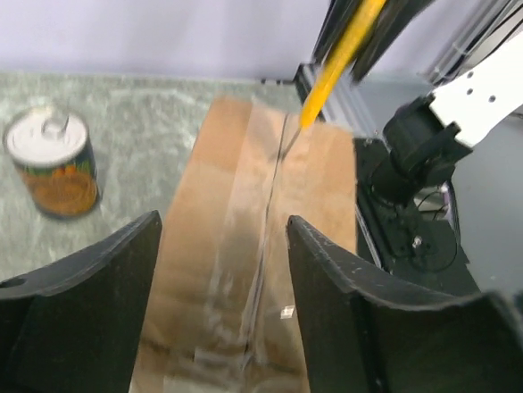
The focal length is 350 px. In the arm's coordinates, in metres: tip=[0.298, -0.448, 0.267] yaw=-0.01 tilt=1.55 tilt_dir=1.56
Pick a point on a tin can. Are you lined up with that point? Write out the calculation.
Tin can: at (45, 138)
Spot straight below the gripper: (216, 250)
Gap right in the image: about -0.159 m
Gap up in the image: about 0.152 m
Image right, in the arm's axes = (cos(yaw), sin(yaw)) = (cos(-0.01), sin(-0.01)) = (1.000, -0.010)
Image up, in the arm's axes = (-sin(yaw), cos(yaw)) = (0.010, 1.000)
Move = gap right * image right + gap up * image up = -0.159 * (1.000, -0.010) + 0.152 * (0.010, 1.000) = (-0.157, 0.154) m
Goal = tip + move = (0.298, -0.448) + (-0.157, 0.154) = (0.141, -0.294) m
Distance to move = sqrt((-0.157)^2 + 0.154^2) = 0.220 m
Lined up (within 0.02 m)? 0.220 >= 0.02, so no
